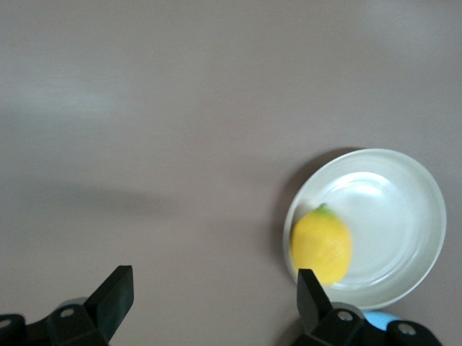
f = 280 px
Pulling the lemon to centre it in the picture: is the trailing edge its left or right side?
Right.

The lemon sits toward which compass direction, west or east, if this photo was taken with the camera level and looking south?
West.

